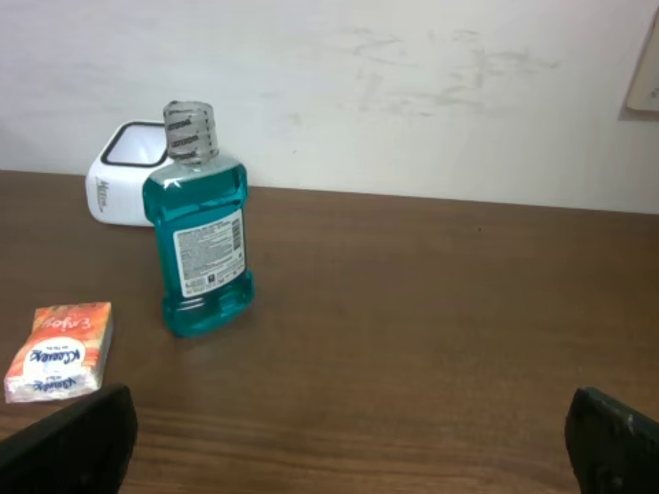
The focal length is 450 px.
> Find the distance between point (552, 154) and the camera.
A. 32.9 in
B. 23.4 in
B
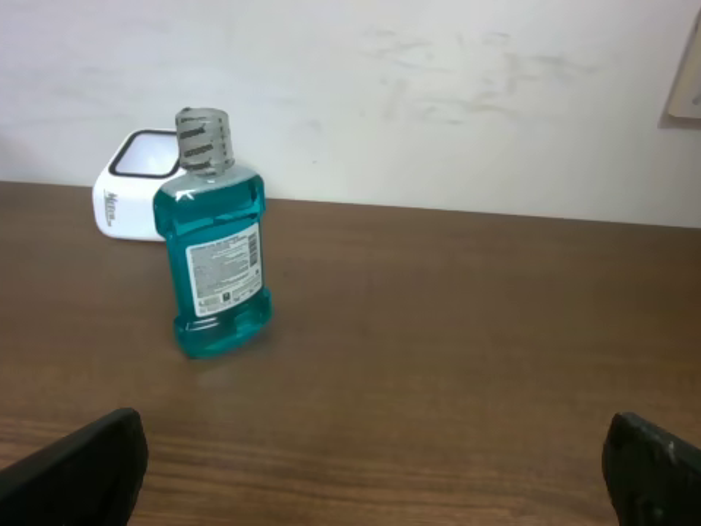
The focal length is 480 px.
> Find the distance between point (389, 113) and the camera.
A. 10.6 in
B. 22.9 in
B
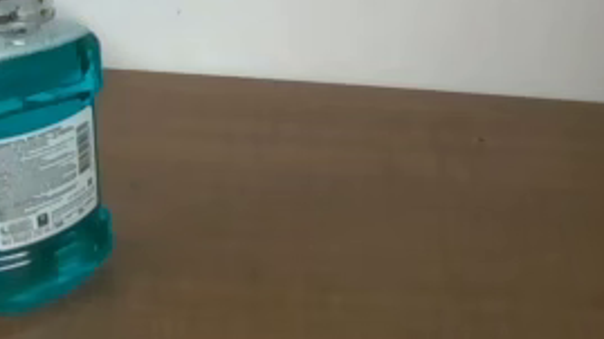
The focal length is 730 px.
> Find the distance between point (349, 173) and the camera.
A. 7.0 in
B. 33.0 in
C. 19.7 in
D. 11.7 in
C
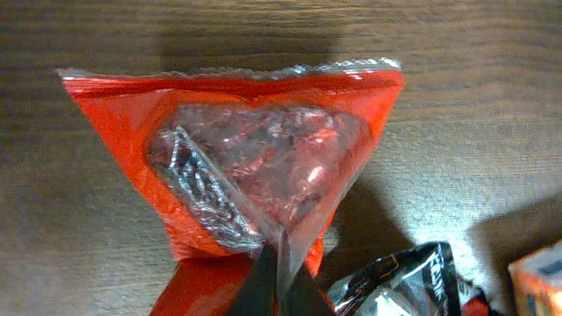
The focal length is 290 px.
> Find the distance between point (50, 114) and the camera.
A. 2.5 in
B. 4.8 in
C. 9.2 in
B
